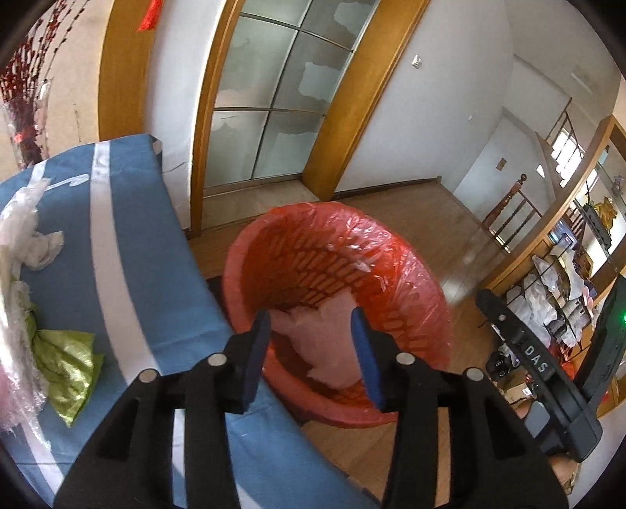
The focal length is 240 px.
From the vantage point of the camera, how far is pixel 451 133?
2258mm

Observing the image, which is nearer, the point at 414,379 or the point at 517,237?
the point at 414,379

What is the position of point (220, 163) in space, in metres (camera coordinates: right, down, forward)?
(-0.522, -0.529, 1.241)

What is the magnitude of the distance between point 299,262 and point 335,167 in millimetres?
1291

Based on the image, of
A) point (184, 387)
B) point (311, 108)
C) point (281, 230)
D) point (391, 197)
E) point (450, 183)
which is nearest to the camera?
point (184, 387)

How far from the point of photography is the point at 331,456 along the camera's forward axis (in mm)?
675

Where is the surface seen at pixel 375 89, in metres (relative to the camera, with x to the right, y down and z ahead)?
(0.369, -0.952, 1.103)

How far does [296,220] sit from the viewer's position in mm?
310

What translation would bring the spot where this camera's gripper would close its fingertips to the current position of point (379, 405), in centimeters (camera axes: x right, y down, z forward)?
(2.1, 1.1, -6.8)

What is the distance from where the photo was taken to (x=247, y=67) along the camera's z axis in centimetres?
86.0

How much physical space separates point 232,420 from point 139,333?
0.09 metres

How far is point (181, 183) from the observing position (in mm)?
846

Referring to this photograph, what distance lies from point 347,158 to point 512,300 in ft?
5.00

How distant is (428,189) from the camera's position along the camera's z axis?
9.697ft

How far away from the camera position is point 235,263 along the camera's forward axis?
0.22 meters

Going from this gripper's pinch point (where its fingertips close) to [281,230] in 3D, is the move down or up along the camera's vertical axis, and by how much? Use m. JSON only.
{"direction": "up", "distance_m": 0.067}

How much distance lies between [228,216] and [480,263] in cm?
249.0

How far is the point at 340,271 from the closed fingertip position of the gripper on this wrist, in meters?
0.28

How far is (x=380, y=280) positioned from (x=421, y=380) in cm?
32.0

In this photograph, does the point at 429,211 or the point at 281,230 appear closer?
the point at 281,230

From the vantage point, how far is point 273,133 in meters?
1.31

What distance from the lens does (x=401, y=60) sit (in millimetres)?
995

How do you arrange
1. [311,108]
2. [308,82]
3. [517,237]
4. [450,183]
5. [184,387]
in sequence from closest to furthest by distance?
[184,387] → [308,82] → [311,108] → [517,237] → [450,183]

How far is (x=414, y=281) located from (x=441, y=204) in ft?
9.79

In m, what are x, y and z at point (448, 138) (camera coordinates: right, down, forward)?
(1.666, -1.425, 2.313)

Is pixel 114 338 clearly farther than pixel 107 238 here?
No

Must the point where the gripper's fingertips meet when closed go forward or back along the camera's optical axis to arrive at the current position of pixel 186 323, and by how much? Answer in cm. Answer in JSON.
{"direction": "forward", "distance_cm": 2.8}
